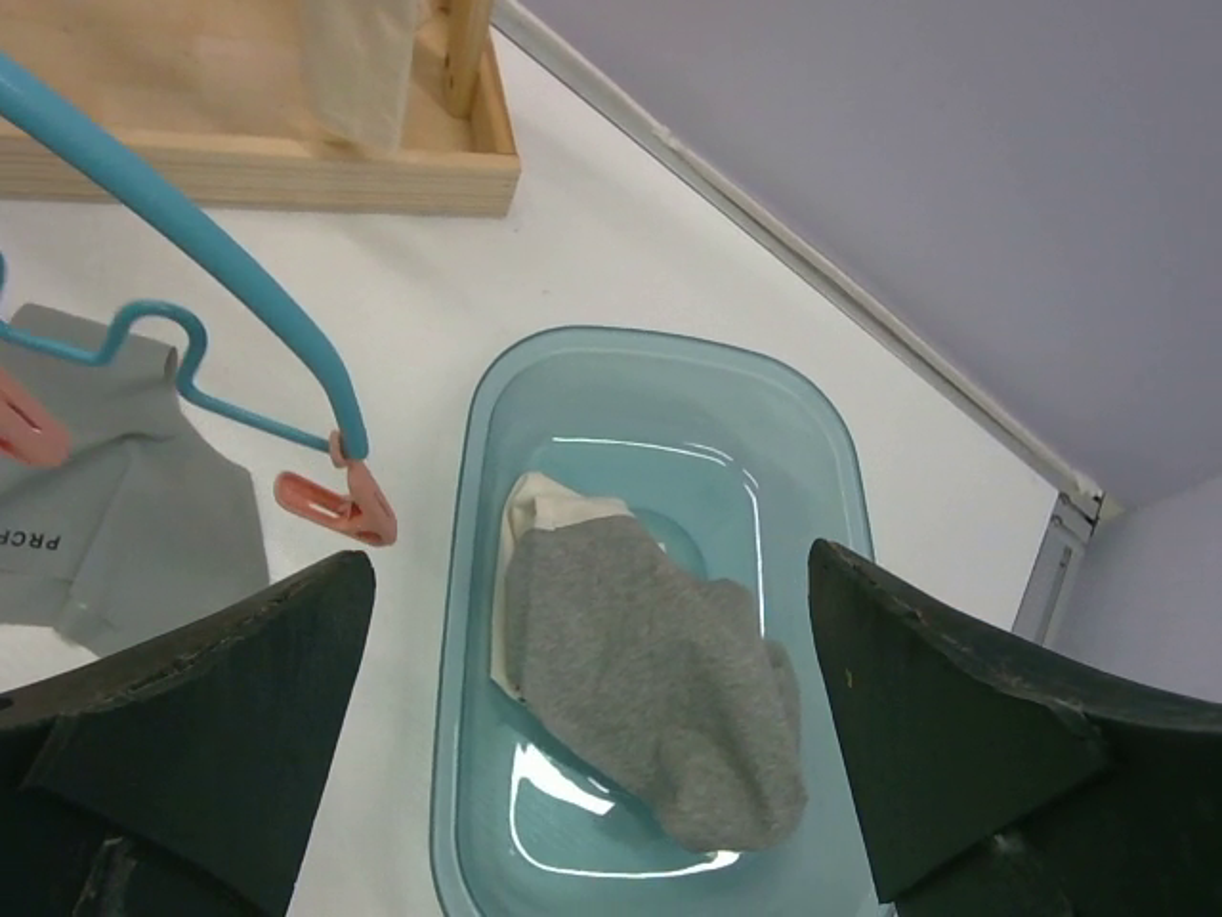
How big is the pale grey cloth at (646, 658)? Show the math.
Real size ≈ 21.0 cm
Endpoints: (516, 547), (807, 797)
Apparent size = sqrt((807 - 516)^2 + (797 - 547)^2) = 384 px
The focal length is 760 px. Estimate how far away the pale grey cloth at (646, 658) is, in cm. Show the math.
Distance = focal length * real size / apparent size = 760 * 21.0 / 384 = 41.6 cm
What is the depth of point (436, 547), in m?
0.469
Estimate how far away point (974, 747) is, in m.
0.079
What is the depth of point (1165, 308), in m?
0.567
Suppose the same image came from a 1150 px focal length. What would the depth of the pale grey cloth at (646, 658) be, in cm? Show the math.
Distance = focal length * real size / apparent size = 1150 * 21.0 / 384 = 62.9 cm
